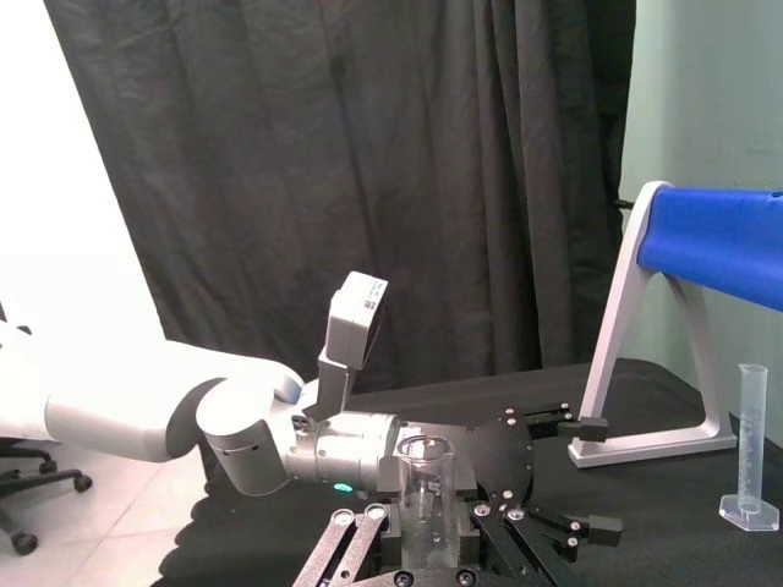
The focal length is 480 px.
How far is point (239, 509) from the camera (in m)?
0.504
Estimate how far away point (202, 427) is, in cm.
34.9
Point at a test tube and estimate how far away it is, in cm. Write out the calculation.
Pixel: (746, 510)
Endpoints: (749, 365), (749, 530)
Size in pixels = 530 - 365 = 165 px
Actual size ≈ 13.7 cm
Depth = focal length · actual size / size in pixels = 480 · 13.7 / 165 = 39.9 cm
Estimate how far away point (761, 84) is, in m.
0.763
